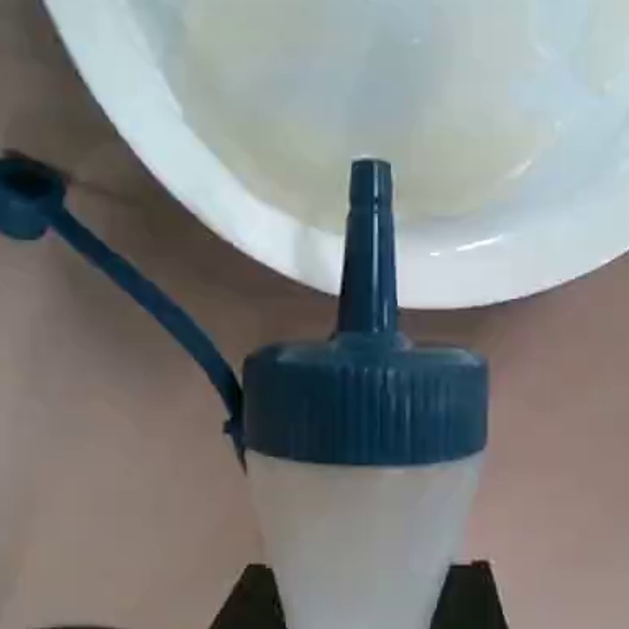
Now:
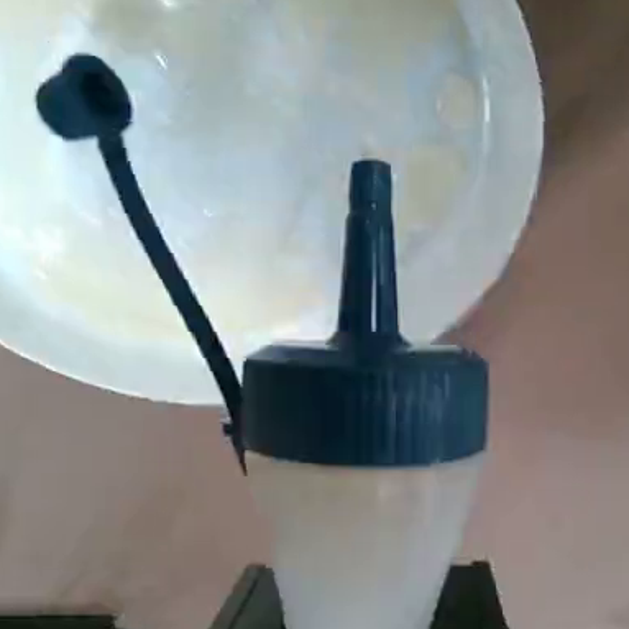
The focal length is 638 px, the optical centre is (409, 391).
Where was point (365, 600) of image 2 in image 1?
moved
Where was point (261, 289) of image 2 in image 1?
[471, 141]
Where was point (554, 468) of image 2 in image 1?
out of view
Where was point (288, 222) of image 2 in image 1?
[529, 29]
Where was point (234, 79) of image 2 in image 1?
out of view
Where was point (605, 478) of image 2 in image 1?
out of view
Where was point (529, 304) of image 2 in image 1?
out of view
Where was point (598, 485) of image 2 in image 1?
out of view
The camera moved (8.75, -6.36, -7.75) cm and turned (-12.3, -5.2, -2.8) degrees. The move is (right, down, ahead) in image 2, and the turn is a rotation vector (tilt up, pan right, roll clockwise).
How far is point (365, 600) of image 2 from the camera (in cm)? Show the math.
In image 1: it moved, so can't triangulate
Estimated depth ≈ 10.4 cm
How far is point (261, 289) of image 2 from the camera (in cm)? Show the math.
In image 1: (471, 141)
Lens distortion: small
Without the rotation = (471, 141) rotated by (12.3, 5.2, 2.8) degrees = (559, -34)
Disparity in y = -34 - 289 = -323 px
Pixels from centre = -34 - 391 = -425 px
Depth = (focal length * move down - pixels from centre * move ahead) / disparity = (638 * (-6.36) - (-425) * (-7.75)) / (-323) = (-4057.68 - 3293.75) / (-323) = -7351.43 / (-323) = 22.8 cm
